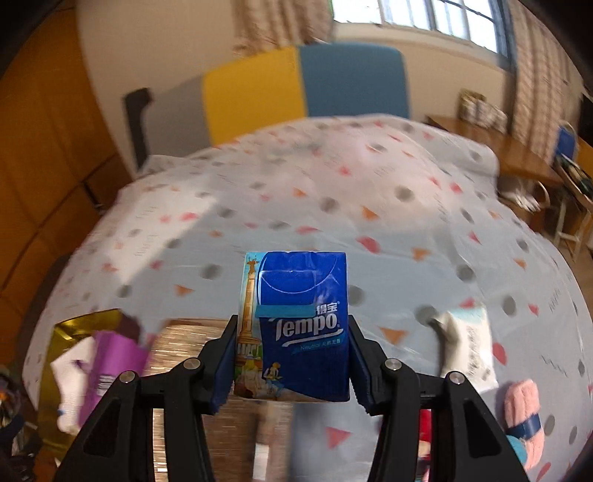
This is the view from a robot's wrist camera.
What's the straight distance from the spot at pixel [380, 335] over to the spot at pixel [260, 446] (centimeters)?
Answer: around 18.7 centimeters
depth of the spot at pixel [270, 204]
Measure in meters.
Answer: around 0.477 meters
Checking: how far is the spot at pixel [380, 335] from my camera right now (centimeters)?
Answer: around 24.6 centimeters
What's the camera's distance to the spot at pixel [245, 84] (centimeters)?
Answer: around 64.7 centimeters
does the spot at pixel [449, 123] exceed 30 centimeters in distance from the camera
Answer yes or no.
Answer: yes
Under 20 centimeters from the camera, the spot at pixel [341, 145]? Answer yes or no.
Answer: no
